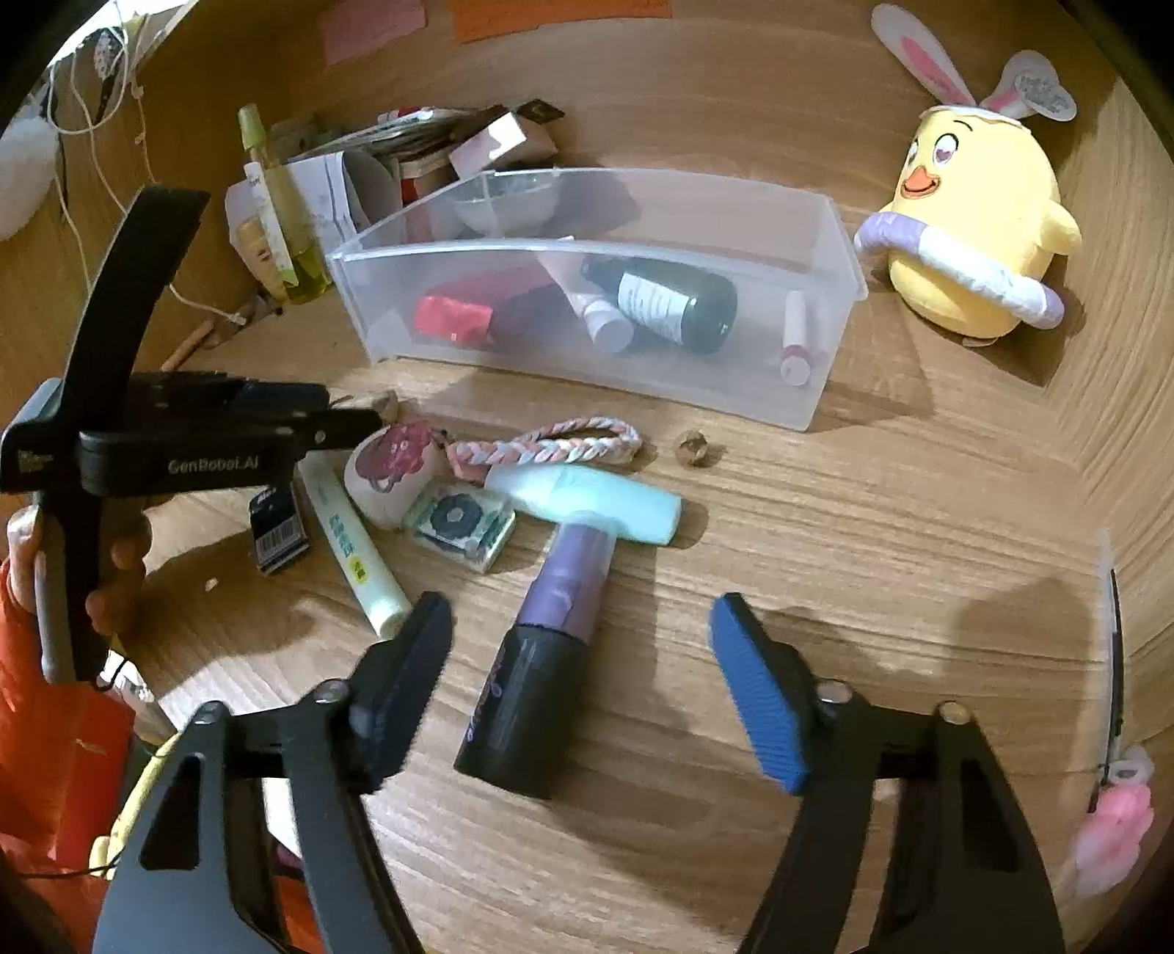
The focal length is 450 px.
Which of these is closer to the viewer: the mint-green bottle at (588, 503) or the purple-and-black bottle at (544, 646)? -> the purple-and-black bottle
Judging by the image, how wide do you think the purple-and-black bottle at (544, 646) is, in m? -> 0.024 m
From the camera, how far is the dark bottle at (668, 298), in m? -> 0.161 m
